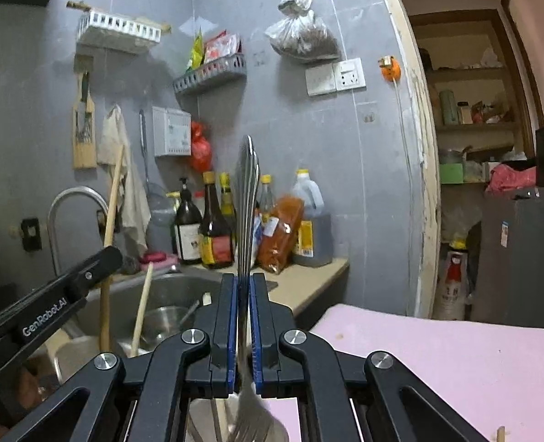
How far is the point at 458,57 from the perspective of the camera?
1.427m

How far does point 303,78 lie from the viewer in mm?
752

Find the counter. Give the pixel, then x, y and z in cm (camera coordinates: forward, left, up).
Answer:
[315,274], at (67.2, -10.7, -13.0)

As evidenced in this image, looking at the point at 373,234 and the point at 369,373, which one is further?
the point at 373,234

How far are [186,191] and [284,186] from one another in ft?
0.968

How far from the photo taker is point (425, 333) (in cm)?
33.9

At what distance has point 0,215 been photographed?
0.436 m

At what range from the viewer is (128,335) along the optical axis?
625 millimetres

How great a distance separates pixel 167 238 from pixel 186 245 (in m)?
0.120

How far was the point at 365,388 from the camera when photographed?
6.6cm

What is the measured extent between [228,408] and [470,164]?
196.7 cm

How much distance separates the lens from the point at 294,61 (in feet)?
2.472

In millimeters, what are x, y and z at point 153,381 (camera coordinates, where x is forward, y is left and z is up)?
(57, 28, -40)

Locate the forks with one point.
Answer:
(245,224)

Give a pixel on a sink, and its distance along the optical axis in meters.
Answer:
[169, 293], 0.739 meters

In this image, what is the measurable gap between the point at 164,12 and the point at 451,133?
1817mm

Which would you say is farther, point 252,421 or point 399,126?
point 399,126

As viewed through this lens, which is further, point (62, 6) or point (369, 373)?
point (62, 6)

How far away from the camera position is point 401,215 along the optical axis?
2.240 ft

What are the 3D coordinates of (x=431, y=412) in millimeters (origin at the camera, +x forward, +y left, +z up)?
(50, -41, -48)
